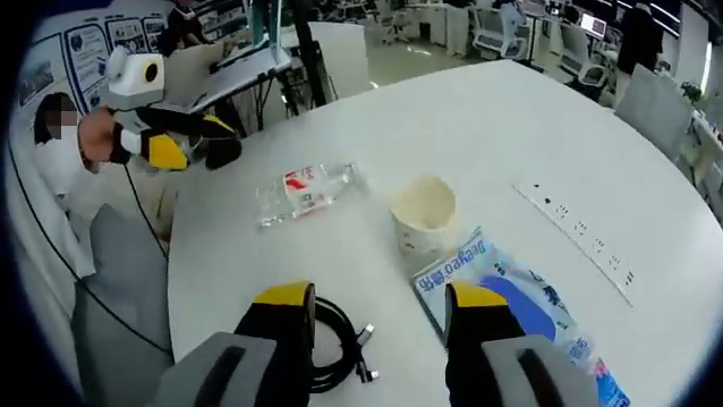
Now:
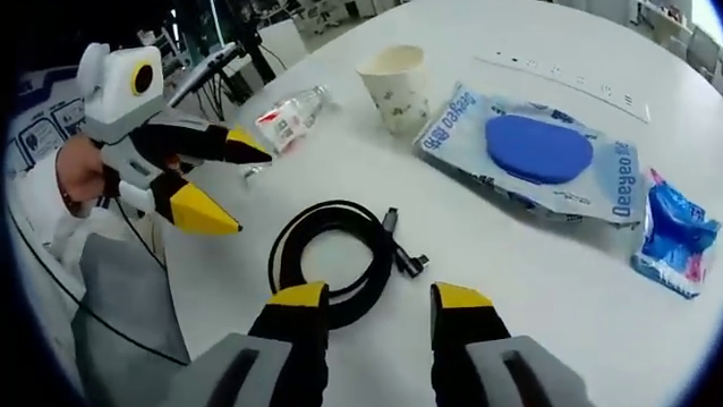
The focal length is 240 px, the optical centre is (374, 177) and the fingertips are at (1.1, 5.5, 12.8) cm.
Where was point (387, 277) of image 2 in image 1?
[347, 374]
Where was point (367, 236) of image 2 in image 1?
[343, 339]
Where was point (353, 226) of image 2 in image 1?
[335, 326]
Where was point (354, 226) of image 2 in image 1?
[336, 326]
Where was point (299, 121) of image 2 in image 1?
[324, 198]
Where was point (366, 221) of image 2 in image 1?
[344, 325]
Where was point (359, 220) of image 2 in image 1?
[339, 322]
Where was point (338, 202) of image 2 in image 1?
[326, 302]
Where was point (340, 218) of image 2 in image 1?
[325, 314]
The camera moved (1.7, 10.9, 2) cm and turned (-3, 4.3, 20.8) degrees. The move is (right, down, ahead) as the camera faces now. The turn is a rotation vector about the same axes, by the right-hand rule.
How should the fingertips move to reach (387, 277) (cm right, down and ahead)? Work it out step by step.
Match in image 1: (347, 374)
Lens distortion: too large to triangulate
Depth by eye ≈ 15.7 cm
Right of the camera ≈ 0.8 cm
Down from the camera ≈ 7.0 cm
Offset = (right, down, depth) - fingertips = (0.8, 7.0, 15.7) - (1.1, 5.5, 12.8) = (-0.3, 1.5, 2.9) cm
If I closed now, would that point be between the fingertips? no
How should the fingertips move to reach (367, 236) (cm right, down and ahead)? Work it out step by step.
Match in image 1: (343, 339)
Lens distortion: too large to triangulate
Depth by eye ≈ 18.8 cm
Right of the camera = (x - centre x) * depth / focal length = (367 - 374) * 18.8 / 240 = -0.5 cm
Down from the camera = (y - centre y) * depth / focal length = (236 - 177) * 18.8 / 240 = 4.6 cm
Offset = (right, down, depth) - fingertips = (-0.5, 4.6, 18.8) - (1.1, 5.5, 12.8) = (-1.6, -0.9, 6.0) cm
If I closed now, would that point be between the fingertips? no
